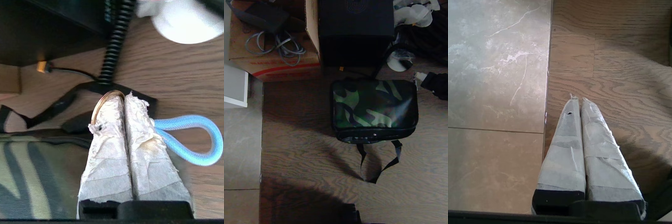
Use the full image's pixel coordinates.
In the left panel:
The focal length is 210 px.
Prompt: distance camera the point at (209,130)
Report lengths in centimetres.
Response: The depth is 26.8 centimetres.

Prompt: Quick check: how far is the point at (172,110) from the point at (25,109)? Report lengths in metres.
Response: Roughly 0.341 metres.

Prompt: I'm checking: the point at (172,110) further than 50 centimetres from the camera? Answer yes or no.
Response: no

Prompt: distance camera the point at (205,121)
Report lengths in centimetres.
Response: Close to 27.1 centimetres.

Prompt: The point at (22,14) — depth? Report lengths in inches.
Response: It's roughly 8.6 inches from the lens.

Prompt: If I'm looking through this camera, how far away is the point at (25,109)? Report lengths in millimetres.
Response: 478 millimetres.

